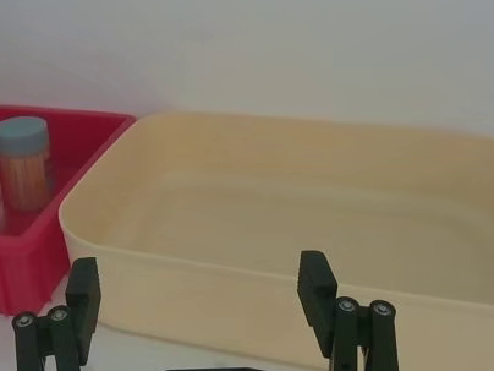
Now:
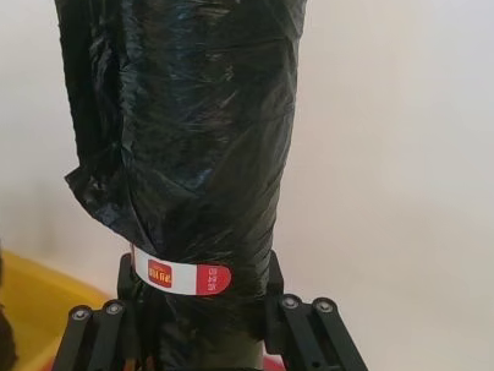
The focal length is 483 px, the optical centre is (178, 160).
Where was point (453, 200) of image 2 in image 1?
out of view
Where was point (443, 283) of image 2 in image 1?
[190, 8]
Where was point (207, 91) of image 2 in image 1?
out of view
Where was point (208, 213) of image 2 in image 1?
moved
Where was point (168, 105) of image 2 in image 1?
out of view
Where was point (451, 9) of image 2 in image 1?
out of view
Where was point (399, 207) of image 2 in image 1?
out of view
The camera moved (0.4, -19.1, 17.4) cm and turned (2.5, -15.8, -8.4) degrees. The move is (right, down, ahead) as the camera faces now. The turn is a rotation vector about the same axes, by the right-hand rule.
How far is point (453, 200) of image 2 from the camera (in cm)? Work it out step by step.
Same point in image 1: out of view, so can't triangulate
Depth ≈ 26.5 cm
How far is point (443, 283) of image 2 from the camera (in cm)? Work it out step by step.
Same point in image 1: (190, 8)
Lens distortion: small
With the camera's turn undone = (190, 8) rotated by (-2.5, 15.8, 8.4) degrees = (348, 37)
Parallax in y = 37 − 283 = -246 px
Pixels from centre = 37 − 160 = -123 px
Depth = (focal length × move down − pixels from centre × move ahead) / parallax = (483 × (-19.1) − (-123) × 17.4) / (-246) = (-9225.3 − (-2140.2)) / (-246) = -7085.1 / (-246) = 28.8 cm
